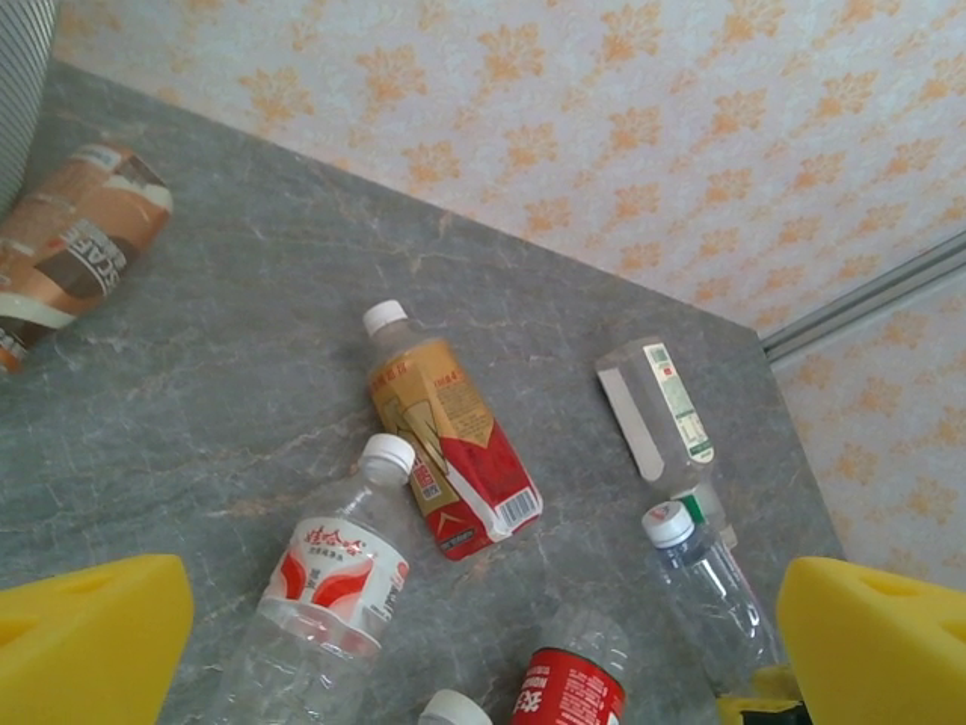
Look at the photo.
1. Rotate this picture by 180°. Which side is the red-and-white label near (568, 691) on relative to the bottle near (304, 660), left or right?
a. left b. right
a
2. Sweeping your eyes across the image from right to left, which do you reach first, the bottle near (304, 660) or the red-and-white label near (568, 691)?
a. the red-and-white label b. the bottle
a
